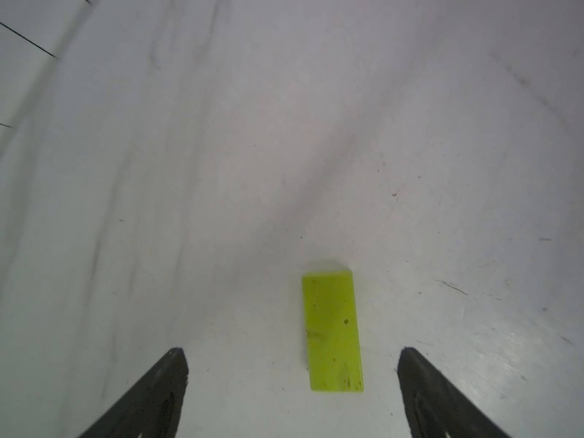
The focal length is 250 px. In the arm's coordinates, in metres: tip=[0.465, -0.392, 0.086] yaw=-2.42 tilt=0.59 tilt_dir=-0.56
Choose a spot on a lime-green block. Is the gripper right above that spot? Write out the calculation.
Lime-green block: at (334, 329)
Going straight down, the gripper lands at: (301, 324)
Gap right in the image: about 0.018 m
Gap up in the image: about -0.002 m
Image right, in the arm's axes = (cos(yaw), sin(yaw)) = (cos(-2.42), sin(-2.42)) = (-0.751, -0.661)
Image up, in the arm's axes = (-sin(yaw), cos(yaw)) = (0.661, -0.751)
Move = gap right * image right + gap up * image up = 0.018 * (-0.751, -0.661) + (-0.002) * (0.661, -0.751) = (-0.015, -0.010) m
New position = tip + move = (0.465, -0.392) + (-0.015, -0.010) = (0.450, -0.402) m
Length of the move = sqrt((-0.015)^2 + (-0.010)^2) = 0.018 m
Lined up (within 0.02 m)? 0.018 < 0.02, so yes
